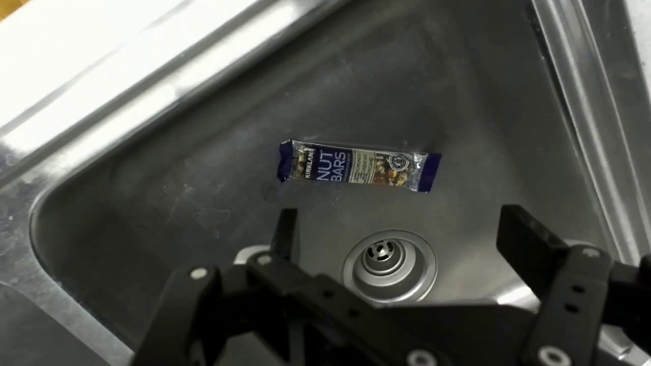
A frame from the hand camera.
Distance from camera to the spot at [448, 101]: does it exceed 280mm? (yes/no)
yes
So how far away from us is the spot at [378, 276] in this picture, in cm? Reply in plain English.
The depth of the spot at [378, 276] is 47.1cm.
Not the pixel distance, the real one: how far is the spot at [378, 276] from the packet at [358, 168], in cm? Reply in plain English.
A string stretched from the spot at [378, 276] to the packet at [358, 168] would measure 17.5cm.
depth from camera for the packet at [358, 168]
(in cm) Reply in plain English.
The packet at [358, 168] lies at roughly 36.3cm from the camera.
